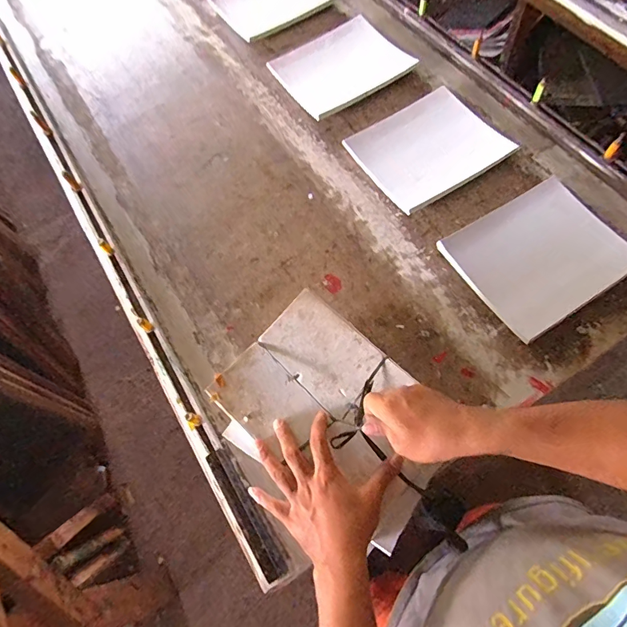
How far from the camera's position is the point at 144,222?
2.806 ft

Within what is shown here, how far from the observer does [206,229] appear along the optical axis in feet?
2.74

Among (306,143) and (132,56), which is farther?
(132,56)

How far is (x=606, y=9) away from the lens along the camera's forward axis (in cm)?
97.3

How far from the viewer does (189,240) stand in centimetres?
82.9

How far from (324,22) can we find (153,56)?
16.73 inches

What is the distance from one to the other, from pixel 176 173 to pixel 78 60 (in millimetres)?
453

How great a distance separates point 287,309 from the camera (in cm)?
60.3

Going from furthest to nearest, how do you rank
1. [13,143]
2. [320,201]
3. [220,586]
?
[13,143] → [220,586] → [320,201]

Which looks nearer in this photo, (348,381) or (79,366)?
(348,381)

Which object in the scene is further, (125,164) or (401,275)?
(125,164)

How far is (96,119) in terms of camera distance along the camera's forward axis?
3.215 feet

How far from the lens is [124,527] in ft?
4.43

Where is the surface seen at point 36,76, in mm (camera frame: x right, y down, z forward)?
(-660, -565, 1037)

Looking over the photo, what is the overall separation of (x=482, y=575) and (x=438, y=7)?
86.40 inches

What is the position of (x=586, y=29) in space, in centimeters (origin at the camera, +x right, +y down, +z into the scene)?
(65.5, -68.1, 101.3)

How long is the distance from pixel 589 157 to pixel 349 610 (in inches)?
33.64

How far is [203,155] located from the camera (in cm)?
90.7

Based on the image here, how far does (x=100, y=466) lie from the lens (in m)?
1.39

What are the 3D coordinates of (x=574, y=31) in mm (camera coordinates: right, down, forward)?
(649, -702, 1051)

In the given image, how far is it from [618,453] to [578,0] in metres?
1.13

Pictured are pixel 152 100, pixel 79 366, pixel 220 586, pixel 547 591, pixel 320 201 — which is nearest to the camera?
pixel 547 591

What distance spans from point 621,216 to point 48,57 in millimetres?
1321
